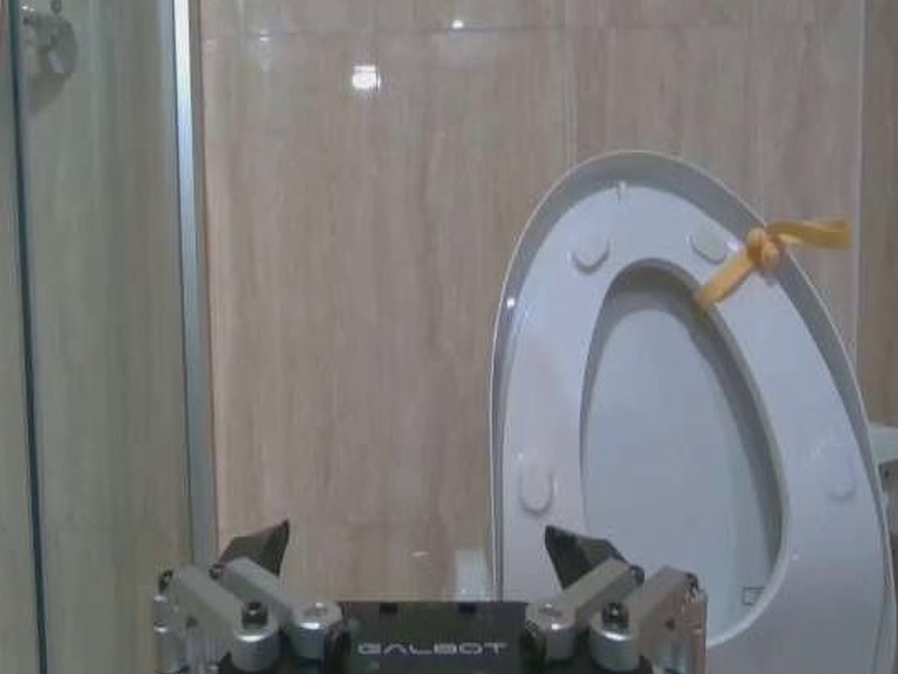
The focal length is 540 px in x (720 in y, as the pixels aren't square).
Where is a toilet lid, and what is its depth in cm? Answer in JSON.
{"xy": [678, 431], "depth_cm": 59.6}
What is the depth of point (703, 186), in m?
0.617
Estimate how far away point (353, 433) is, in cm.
84.5
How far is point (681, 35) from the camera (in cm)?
84.7
